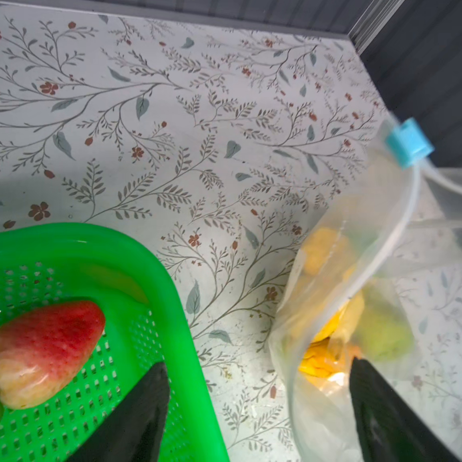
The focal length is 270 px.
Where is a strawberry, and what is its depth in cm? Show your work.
Location: (41, 352)
Edge pixels: (15, 318), (55, 394)
Apparent size = √((55 - 15)² + (394 - 318)²) = 86 px
True size ≈ 5.5 cm
Depth = focal length × true size / apparent size = 270 × 5.5 / 86 = 17.3 cm
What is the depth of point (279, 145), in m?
0.401
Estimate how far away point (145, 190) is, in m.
0.295
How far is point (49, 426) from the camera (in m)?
0.204
